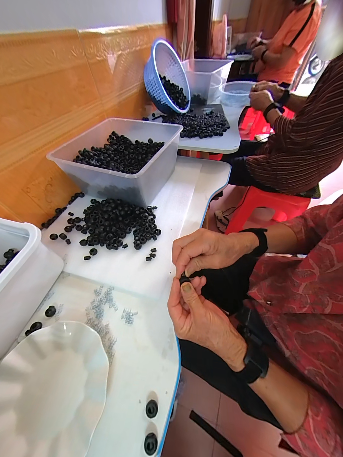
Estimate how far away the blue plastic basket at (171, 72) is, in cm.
75.9
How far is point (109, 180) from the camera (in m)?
0.450
